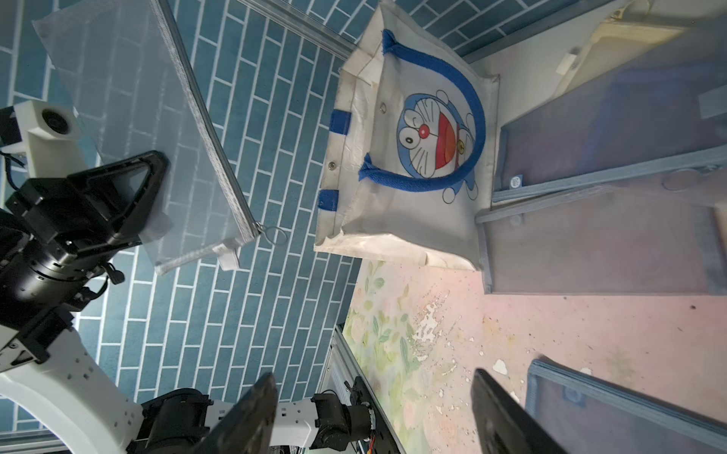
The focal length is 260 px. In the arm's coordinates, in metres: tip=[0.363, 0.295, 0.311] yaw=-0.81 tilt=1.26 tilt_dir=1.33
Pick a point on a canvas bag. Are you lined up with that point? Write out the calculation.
Canvas bag: at (402, 194)
Going straight down, the gripper lands at: (653, 378)
Error right in the image ≈ -0.128 m
Error up in the image ≈ 0.201 m
Image right, in the arm's axes = (cos(yaw), sin(yaw)) = (cos(-0.81), sin(-0.81)) = (0.689, -0.724)
Image up, in the arm's axes = (-sin(yaw), cos(yaw)) = (0.724, 0.689)
Move = error right * image right + error up * image up = -0.128 * (0.689, -0.724) + 0.201 * (0.724, 0.689) = (0.057, 0.231) m
Target = tip + move = (0.363, 0.295) + (0.057, 0.231) = (0.420, 0.526) m
Distance to move = sqrt(0.057^2 + 0.231^2) = 0.238 m
Lined up (within 0.02 m)? 0.238 >= 0.02, so no
